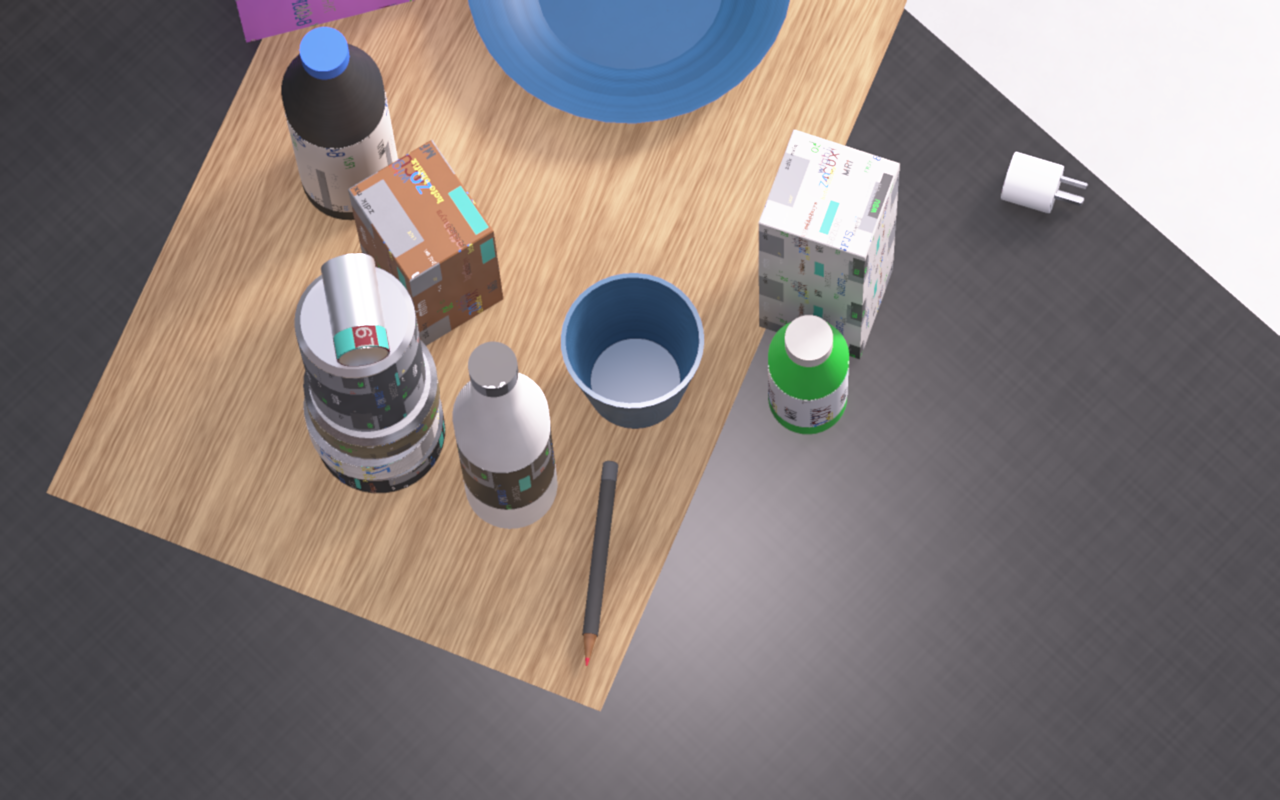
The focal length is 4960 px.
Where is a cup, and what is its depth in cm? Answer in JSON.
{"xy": [632, 347], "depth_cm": 323.9}
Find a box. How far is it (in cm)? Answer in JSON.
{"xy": [429, 239], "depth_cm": 313.8}
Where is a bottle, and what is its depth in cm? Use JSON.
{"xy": [336, 119], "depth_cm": 313.0}
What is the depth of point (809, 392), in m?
3.145
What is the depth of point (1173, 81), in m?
4.250
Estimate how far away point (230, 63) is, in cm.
331.7
